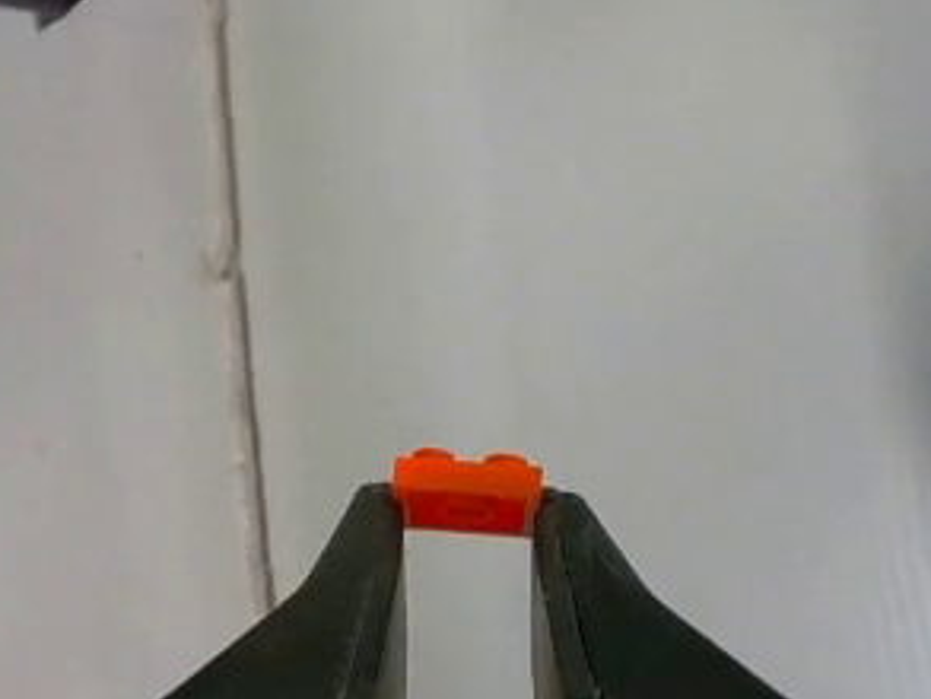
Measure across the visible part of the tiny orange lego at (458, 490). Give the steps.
Actual size ~ 1.6 cm
Edge pixels: (391, 486), (540, 496)
Apparent size = sqrt((540 - 391)**2 + (496 - 486)**2) = 149 px
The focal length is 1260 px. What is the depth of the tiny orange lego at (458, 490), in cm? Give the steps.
Distance = focal length * actual size / apparent size = 1260 * 1.6 / 149 = 13.5 cm
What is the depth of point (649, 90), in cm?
30.0
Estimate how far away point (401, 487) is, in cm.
13.5
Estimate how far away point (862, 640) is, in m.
0.26
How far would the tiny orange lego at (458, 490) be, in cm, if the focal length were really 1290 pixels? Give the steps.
Distance = focal length * actual size / apparent size = 1290 * 1.6 / 149 = 13.9 cm
